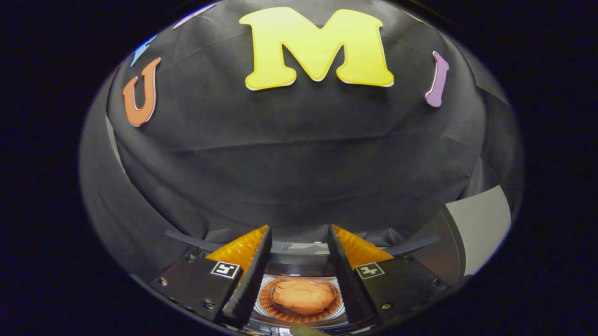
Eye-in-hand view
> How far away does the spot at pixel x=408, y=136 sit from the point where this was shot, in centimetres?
42.3 cm
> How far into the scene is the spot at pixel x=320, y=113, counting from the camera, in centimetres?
36.1 cm
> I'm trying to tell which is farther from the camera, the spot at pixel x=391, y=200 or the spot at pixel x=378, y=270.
the spot at pixel x=391, y=200
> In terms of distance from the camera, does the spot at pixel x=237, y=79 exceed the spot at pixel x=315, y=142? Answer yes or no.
no
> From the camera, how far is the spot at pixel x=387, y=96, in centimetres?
32.4 cm
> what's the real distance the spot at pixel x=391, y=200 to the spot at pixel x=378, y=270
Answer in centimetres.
75.3 cm
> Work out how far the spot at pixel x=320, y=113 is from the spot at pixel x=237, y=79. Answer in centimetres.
23.8 cm
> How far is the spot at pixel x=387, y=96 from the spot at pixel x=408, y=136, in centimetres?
19.4 cm
